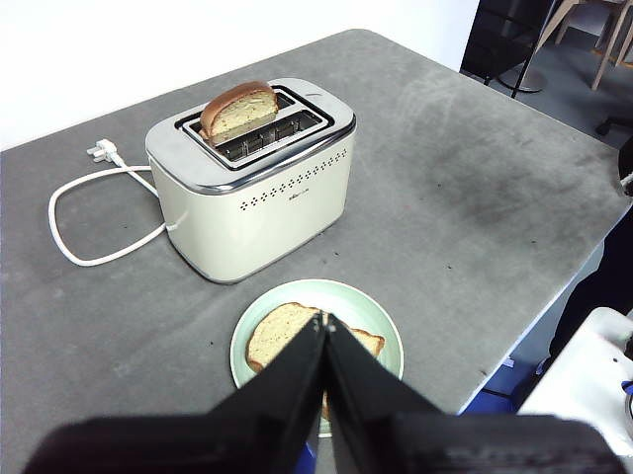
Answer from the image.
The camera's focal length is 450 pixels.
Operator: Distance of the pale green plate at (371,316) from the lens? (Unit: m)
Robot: 0.574
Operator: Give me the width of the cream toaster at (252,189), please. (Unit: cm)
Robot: 27.1
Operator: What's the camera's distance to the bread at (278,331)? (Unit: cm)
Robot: 53.2
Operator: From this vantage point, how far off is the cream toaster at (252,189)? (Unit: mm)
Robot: 487
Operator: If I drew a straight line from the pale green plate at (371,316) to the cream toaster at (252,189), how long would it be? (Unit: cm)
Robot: 22.4
